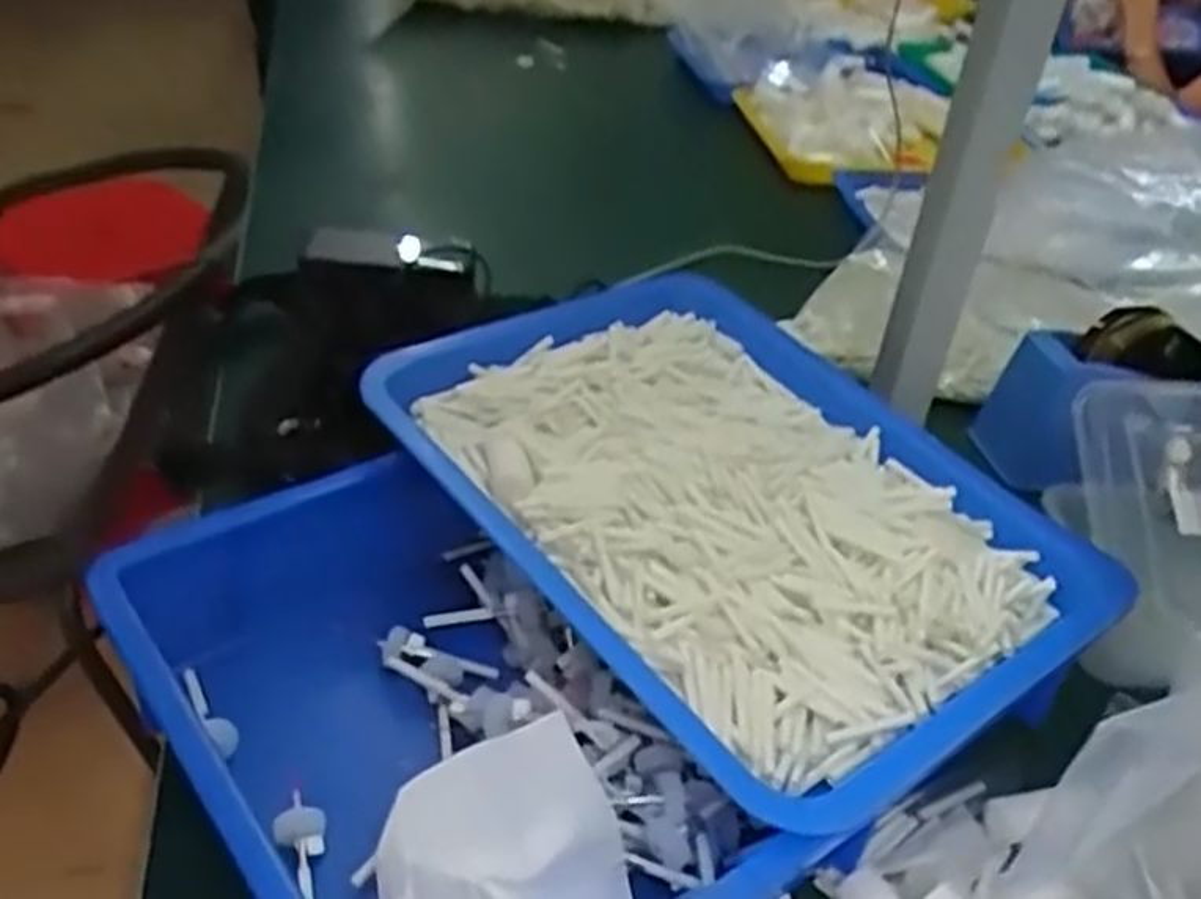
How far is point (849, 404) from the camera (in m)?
0.494
